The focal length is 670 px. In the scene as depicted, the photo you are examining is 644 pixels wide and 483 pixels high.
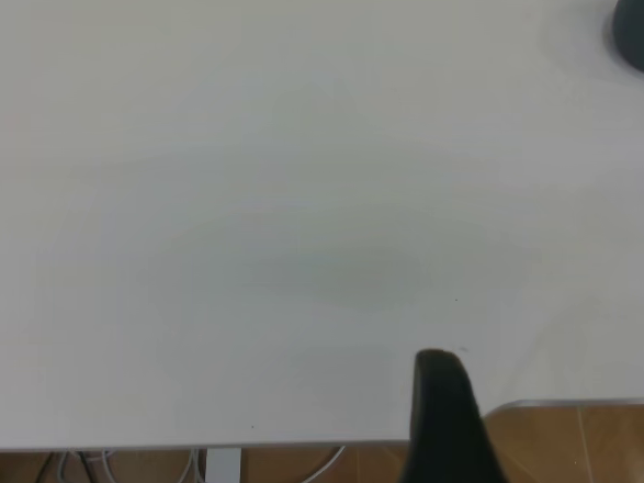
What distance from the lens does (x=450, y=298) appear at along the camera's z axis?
48.6 centimetres

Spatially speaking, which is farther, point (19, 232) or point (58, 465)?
point (58, 465)

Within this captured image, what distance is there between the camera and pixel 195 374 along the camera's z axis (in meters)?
0.47

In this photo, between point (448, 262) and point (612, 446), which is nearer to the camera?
point (448, 262)

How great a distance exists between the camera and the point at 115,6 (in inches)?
24.47

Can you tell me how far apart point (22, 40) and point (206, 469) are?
0.90 m

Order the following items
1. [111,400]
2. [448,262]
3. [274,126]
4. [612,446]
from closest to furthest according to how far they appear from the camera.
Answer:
[111,400], [448,262], [274,126], [612,446]

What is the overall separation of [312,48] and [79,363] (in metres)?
0.33

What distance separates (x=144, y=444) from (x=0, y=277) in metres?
0.17

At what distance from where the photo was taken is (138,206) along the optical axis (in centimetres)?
52.8

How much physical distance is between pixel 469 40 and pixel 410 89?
74mm

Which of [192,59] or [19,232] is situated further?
[192,59]

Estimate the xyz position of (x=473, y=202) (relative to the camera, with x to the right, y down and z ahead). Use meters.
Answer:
(0.117, -0.030, 0.520)

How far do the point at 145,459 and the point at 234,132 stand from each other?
0.94 meters

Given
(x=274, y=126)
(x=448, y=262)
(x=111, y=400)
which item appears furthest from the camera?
(x=274, y=126)

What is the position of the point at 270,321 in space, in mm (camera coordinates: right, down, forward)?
(-37, 57, 483)

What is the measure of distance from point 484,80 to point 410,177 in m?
0.12

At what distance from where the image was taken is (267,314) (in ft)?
1.59

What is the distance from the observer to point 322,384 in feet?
1.51

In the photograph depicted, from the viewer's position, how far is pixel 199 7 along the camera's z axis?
2.028ft

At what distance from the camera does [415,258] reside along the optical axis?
0.50 metres

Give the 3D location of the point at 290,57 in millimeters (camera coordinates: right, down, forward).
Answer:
(-28, -161, 590)

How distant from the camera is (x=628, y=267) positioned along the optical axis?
49.1 cm
